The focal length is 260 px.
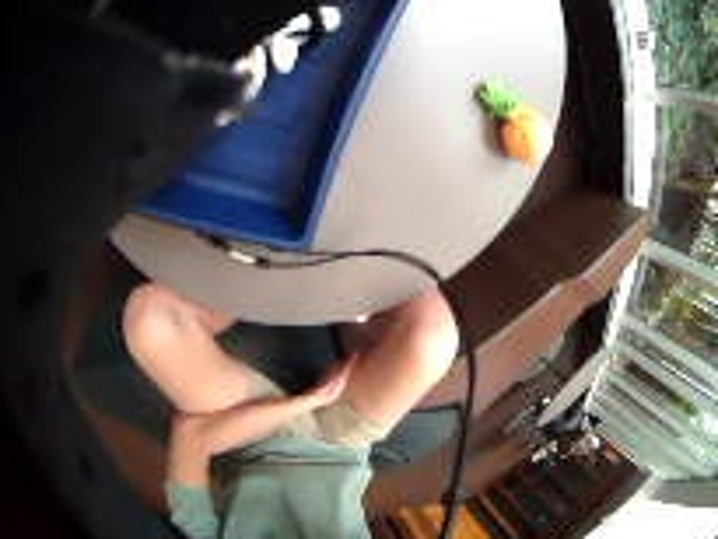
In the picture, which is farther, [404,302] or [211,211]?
[404,302]

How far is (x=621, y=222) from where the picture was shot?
0.765 metres

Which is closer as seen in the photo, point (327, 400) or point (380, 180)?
point (380, 180)

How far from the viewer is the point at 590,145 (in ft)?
3.105

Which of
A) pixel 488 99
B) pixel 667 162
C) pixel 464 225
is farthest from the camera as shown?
pixel 667 162

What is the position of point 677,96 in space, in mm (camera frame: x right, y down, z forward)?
(1451, -732, 425)

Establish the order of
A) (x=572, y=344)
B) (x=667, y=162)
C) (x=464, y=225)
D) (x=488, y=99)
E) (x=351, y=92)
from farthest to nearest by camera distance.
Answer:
(x=572, y=344) > (x=667, y=162) > (x=464, y=225) > (x=488, y=99) > (x=351, y=92)

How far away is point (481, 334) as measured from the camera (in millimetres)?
818

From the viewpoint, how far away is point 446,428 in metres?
1.057

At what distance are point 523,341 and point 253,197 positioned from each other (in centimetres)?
97.3

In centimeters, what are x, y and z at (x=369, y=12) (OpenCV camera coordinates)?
(-1.4, -32.7, 24.5)

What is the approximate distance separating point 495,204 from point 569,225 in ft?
2.606

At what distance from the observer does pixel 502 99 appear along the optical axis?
319 millimetres

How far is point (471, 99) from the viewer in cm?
34.4

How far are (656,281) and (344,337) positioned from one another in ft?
7.374

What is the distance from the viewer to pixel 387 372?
52.3cm

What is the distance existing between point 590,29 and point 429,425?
72.76 inches

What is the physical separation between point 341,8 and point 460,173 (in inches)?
12.79

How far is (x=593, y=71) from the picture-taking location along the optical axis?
25.41 inches

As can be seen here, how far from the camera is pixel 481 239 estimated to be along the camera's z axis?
51.1 centimetres

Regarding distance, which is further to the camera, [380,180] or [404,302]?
[404,302]

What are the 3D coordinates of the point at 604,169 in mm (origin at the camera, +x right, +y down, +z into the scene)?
(1306, -482, 943)

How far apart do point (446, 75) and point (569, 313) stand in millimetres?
1080
